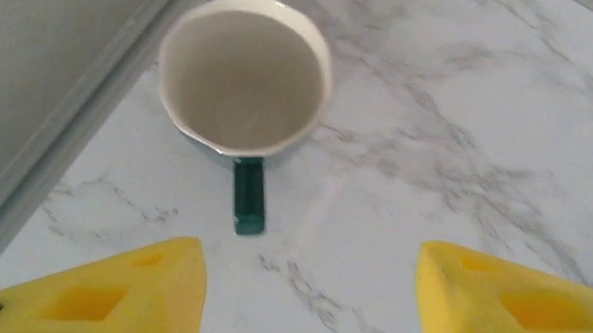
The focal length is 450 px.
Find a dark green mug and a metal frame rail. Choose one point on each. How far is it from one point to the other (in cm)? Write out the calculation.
Dark green mug: pixel (245, 75), depth: about 22.6 cm
Metal frame rail: pixel (109, 71), depth: about 32.3 cm
Gap across the image: about 11.3 cm
Depth gap = 32.3 - 22.6 = 9.7 cm
Distance = sqrt(gap across the image^2 + depth gap^2) = sqrt(11.3^2 + 9.7^2) = 14.9 cm
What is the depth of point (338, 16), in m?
0.360
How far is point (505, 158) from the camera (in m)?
0.343
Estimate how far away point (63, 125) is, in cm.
30.7
